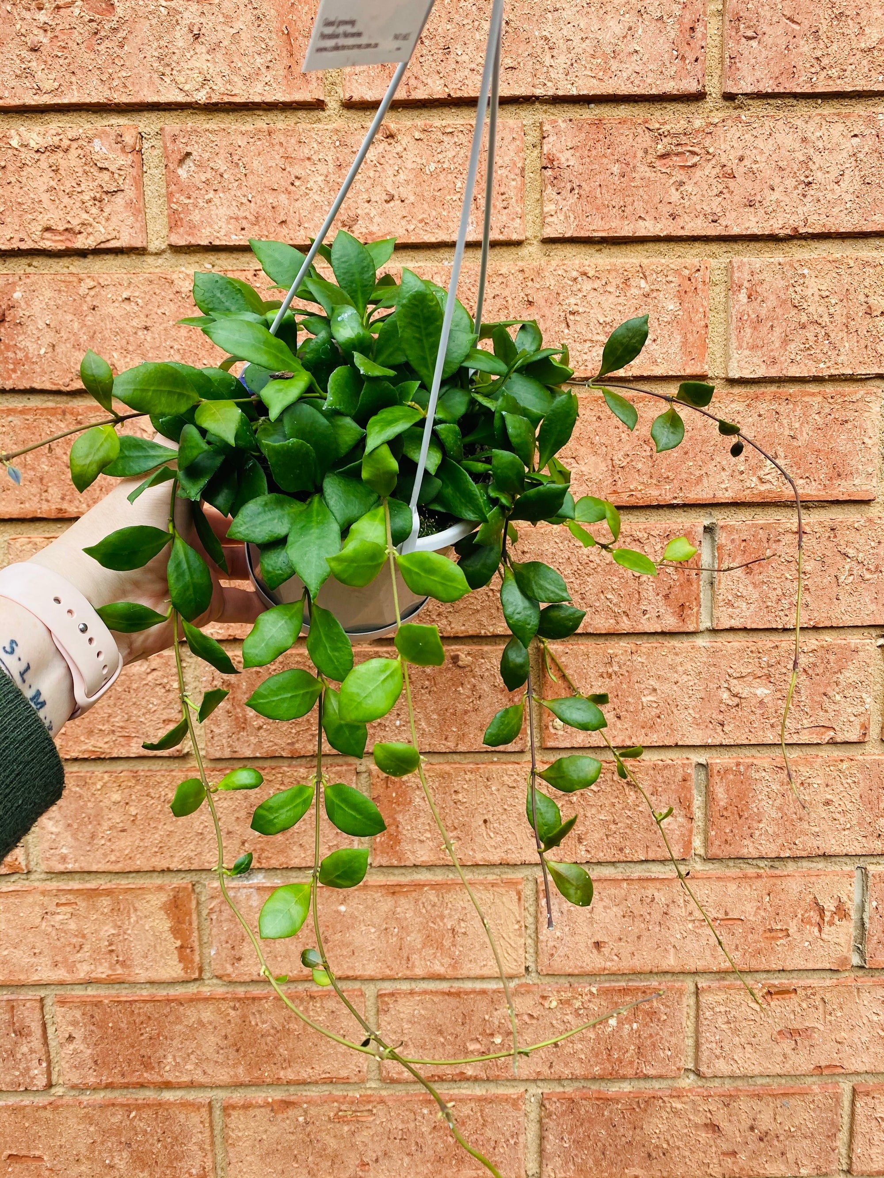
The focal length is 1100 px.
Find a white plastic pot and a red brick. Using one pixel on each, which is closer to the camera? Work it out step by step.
White plastic pot: pixel (363, 601), depth ≈ 57.6 cm
Red brick: pixel (318, 168), depth ≈ 74.7 cm
Depths: 57.6 < 74.7
Closer to the camera: white plastic pot
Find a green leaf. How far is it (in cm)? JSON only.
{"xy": [313, 543], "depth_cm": 51.4}
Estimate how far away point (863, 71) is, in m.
0.74
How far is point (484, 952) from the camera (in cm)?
82.6
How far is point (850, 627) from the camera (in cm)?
80.2
